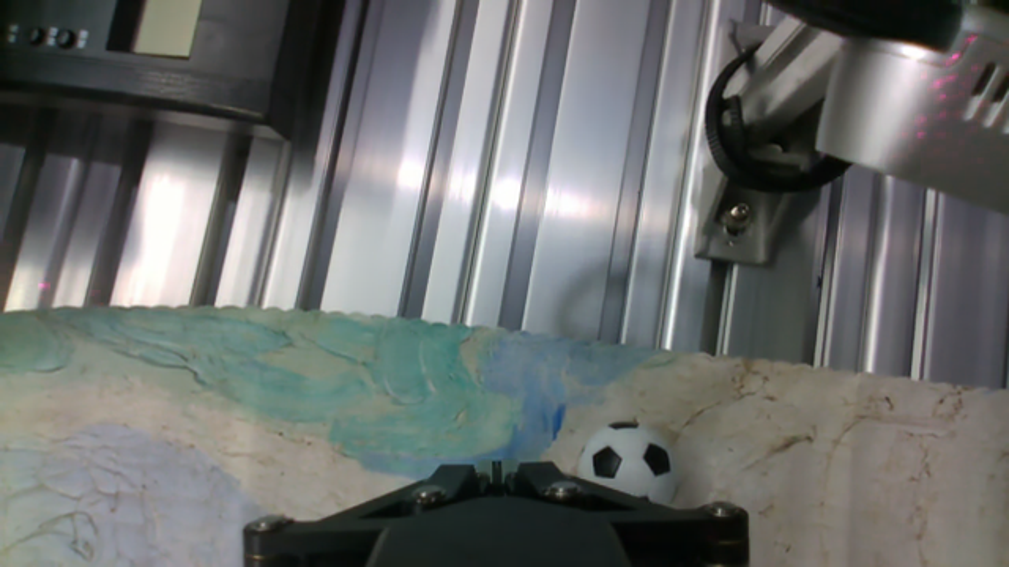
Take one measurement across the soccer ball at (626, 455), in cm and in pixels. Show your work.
Real size ≈ 3.1 cm
Edges: (587, 443), (675, 472)
Size in the image = √((675 - 587)² + (472 - 443)²) = 93 px
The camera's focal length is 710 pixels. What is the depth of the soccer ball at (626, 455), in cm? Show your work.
Depth = focal length · real size / size in the image = 710 · 3.1 / 93 = 23.7 cm
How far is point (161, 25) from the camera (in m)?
0.237
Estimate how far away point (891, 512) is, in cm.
27.0
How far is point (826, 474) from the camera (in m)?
0.271
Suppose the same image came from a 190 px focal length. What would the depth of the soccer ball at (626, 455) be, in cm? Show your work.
Depth = focal length · real size / size in the image = 190 · 3.1 / 93 = 6.3 cm
